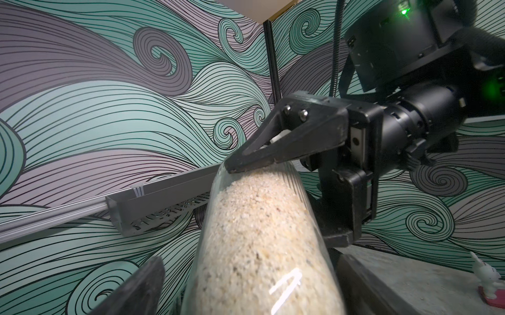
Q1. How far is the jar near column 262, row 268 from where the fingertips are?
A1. Looks like 2.6 cm.

